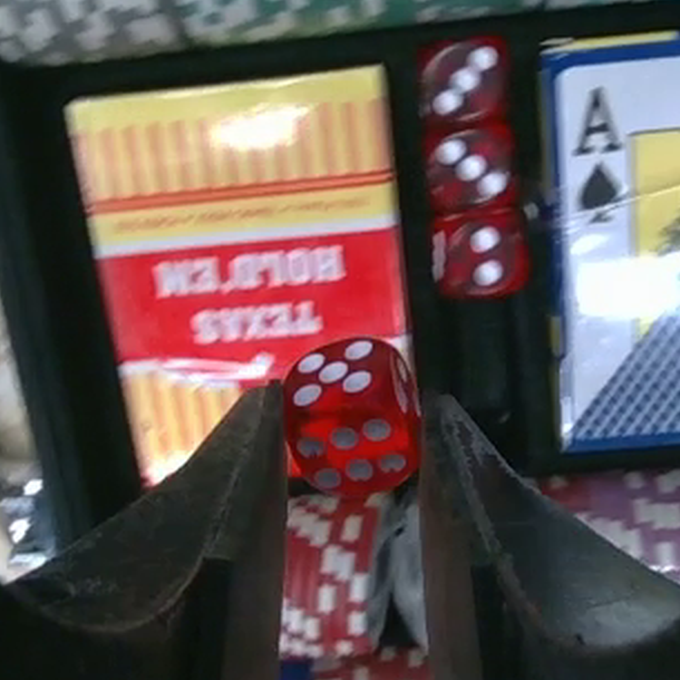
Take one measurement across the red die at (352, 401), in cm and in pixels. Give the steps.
Physical size ≈ 2.3 cm
Endpoints: (352, 340), (352, 493)
Size in pixels = 493 − 340 = 153 px
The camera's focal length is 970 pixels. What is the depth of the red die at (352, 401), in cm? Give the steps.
Depth = focal length × physical size / size in pixels = 970 × 2.3 / 153 = 14.6 cm
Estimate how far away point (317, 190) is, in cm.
20.4
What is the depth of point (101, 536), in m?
0.089
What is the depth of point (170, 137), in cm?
20.2
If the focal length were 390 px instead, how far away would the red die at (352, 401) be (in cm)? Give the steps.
Depth = focal length × physical size / size in pixels = 390 × 2.3 / 153 = 5.9 cm
